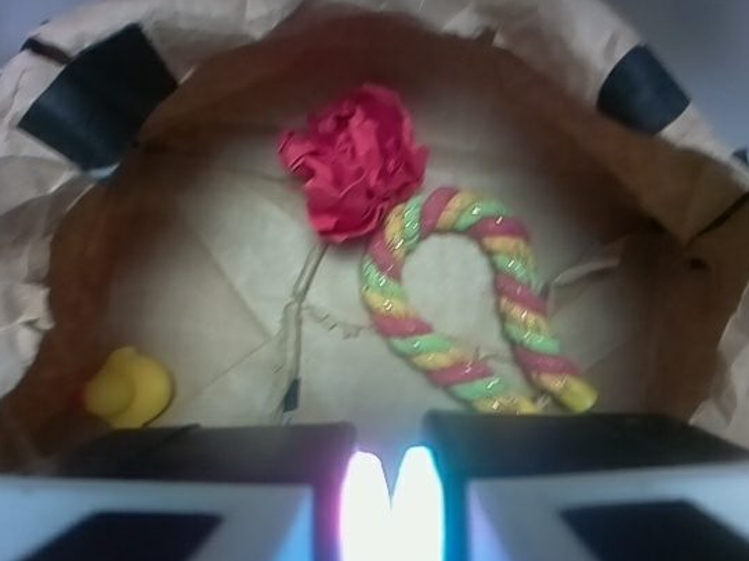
Width of the red crumpled cloth flower located at [357, 163] greater than 7 centimetres?
Answer:
No
Estimate the camera's range to the small yellow duck located at [129, 386]. Roughly is fine. Reply in plain English.
Answer:
Along the camera's viewing axis, the small yellow duck located at [129, 386] is 18 centimetres out.
Let me check the distance from the small yellow duck located at [129, 386] to the red crumpled cloth flower located at [357, 163]. Roughly is fine. Reply in plain English.
Answer:
The 3D distance between the small yellow duck located at [129, 386] and the red crumpled cloth flower located at [357, 163] comes to 13 centimetres.
